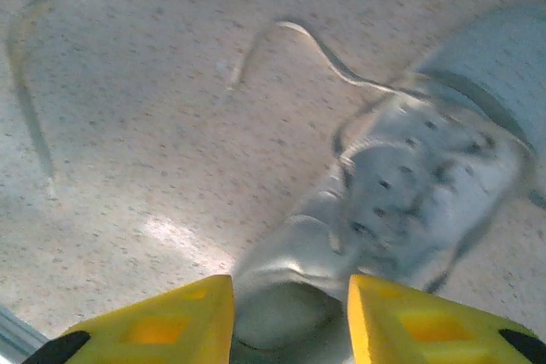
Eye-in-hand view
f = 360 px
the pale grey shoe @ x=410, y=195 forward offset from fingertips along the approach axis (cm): 8
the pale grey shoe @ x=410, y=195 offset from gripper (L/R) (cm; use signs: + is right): 6
